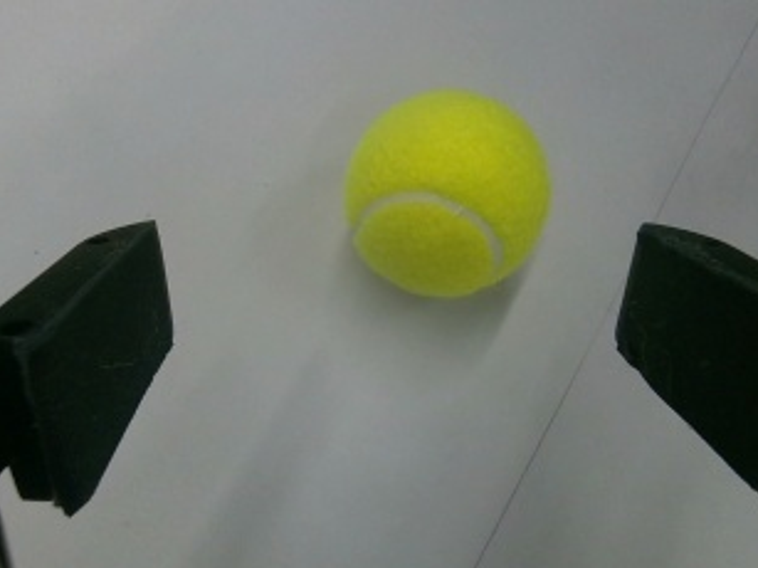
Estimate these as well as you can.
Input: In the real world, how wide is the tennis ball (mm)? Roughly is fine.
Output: 61
